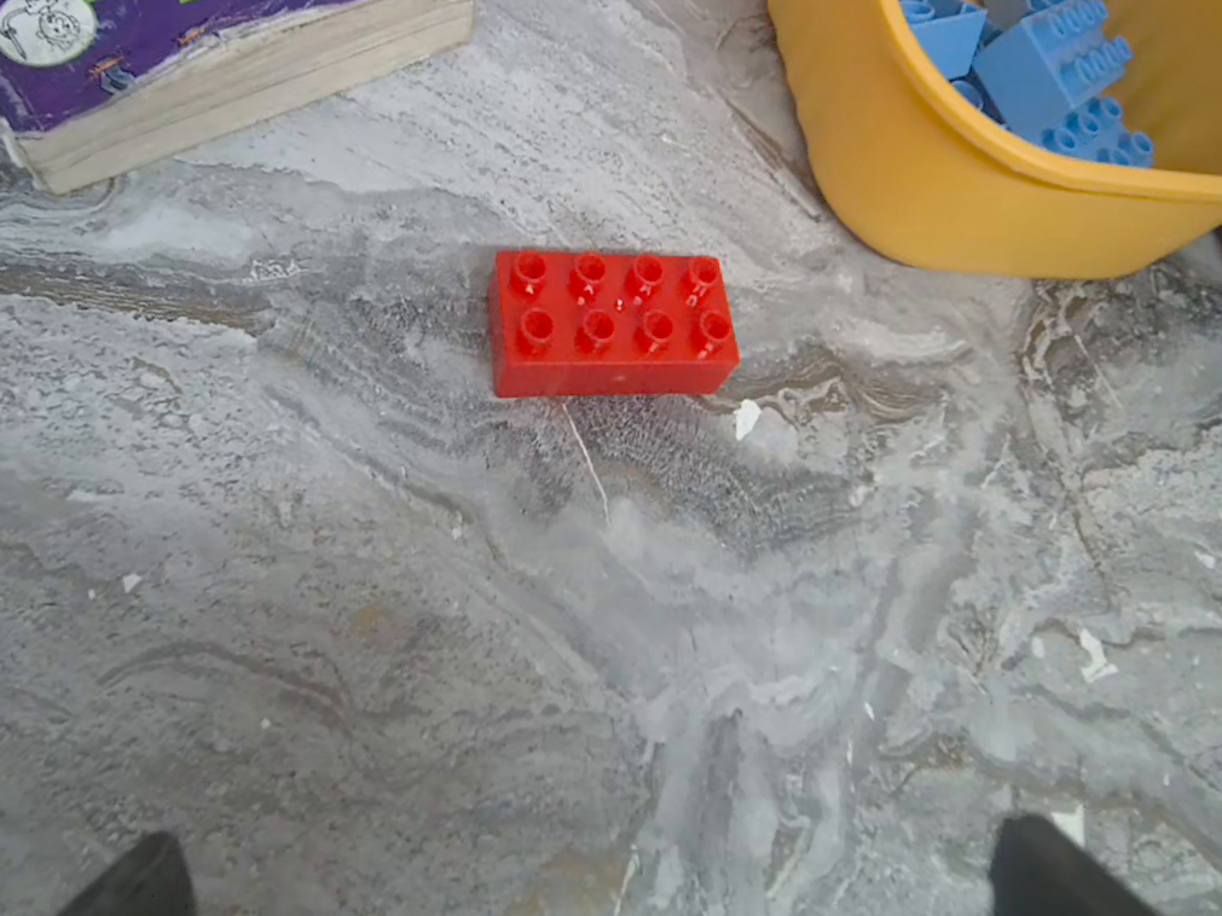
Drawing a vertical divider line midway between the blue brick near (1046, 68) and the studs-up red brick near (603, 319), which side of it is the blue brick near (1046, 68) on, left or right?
right
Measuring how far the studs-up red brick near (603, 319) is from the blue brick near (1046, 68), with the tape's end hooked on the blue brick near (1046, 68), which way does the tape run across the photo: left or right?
left
